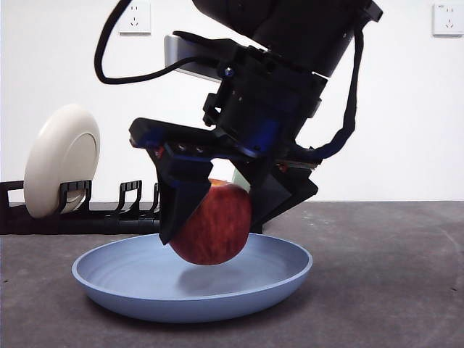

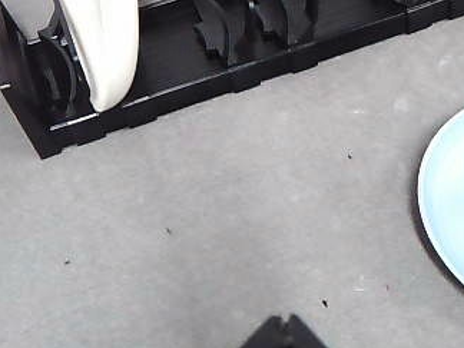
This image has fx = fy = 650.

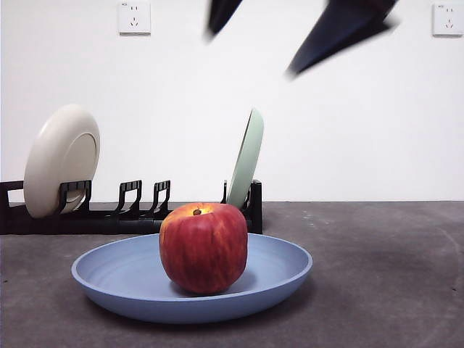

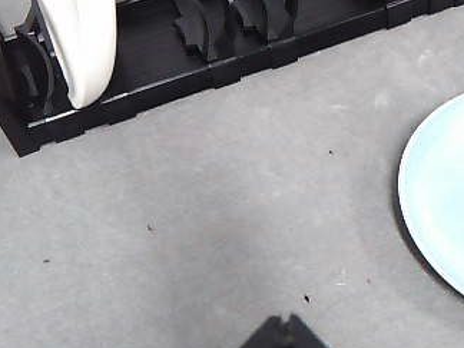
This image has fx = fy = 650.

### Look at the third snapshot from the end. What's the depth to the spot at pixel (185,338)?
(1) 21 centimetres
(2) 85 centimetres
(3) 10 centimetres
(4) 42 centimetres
(4) 42 centimetres

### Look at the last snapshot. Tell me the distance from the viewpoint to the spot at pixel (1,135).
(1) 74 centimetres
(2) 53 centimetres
(2) 53 centimetres

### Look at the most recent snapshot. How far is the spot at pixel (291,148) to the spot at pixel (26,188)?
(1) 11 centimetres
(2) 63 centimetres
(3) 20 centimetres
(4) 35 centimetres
(3) 20 centimetres

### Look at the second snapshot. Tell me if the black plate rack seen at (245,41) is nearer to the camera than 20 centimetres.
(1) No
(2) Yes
(1) No

